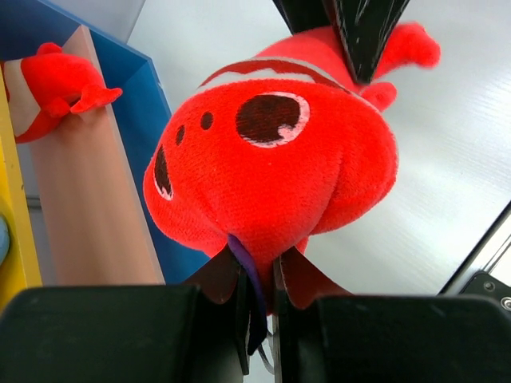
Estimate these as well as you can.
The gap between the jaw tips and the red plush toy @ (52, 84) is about 419 millimeters.
